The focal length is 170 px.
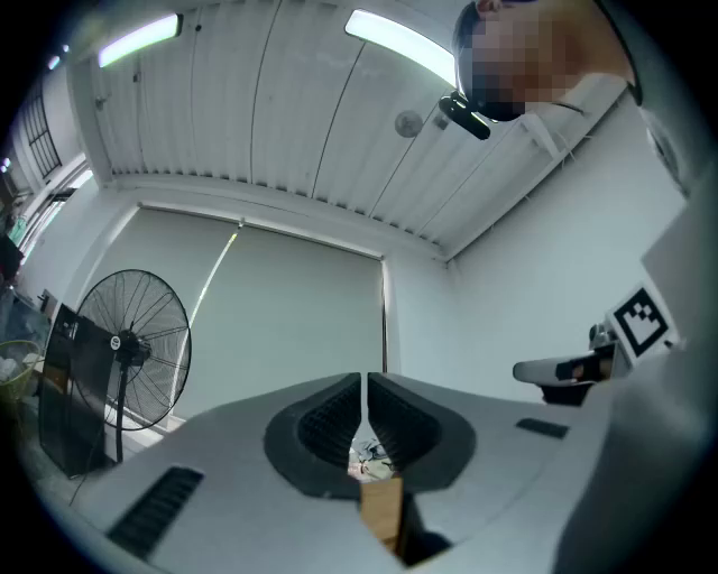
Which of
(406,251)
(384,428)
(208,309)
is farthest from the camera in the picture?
(406,251)

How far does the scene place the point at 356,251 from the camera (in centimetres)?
204.7

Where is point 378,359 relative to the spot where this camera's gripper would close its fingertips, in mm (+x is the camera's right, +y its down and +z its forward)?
(180, 648, 1438)

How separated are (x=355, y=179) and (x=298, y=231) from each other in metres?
0.833

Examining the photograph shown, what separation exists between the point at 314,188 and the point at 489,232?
2.247 metres

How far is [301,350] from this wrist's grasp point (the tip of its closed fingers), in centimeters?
139.1

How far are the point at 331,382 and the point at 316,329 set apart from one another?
145.3 cm

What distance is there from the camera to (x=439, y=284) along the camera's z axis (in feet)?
6.837

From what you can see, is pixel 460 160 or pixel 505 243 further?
pixel 505 243

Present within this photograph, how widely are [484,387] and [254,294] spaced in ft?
8.294

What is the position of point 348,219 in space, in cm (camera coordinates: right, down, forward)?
(-12.3, -77.8, 185.0)

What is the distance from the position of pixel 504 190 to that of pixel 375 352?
237.6cm

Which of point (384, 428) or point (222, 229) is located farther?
point (222, 229)

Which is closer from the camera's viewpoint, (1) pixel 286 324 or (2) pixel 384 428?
(2) pixel 384 428

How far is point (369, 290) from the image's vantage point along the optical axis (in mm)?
1883

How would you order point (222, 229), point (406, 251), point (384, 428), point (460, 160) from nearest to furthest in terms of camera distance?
point (384, 428)
point (460, 160)
point (222, 229)
point (406, 251)

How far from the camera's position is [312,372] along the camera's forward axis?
4.174ft

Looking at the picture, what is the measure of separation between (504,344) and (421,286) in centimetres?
113.3

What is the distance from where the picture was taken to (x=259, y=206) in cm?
161.5

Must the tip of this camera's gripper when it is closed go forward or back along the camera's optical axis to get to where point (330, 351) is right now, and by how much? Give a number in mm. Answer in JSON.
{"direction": "forward", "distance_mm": 1304}

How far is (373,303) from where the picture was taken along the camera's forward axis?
5.993ft

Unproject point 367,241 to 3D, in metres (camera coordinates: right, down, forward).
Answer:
(0.100, -0.552, 2.002)

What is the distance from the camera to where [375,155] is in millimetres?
1362

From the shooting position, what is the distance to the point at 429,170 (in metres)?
1.447

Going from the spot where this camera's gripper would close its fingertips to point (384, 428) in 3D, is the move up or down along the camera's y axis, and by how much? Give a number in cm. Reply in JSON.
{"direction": "down", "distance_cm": 3.1}

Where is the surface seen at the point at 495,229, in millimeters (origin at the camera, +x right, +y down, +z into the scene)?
(1762, -749, 1774)

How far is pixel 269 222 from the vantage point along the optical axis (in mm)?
1670
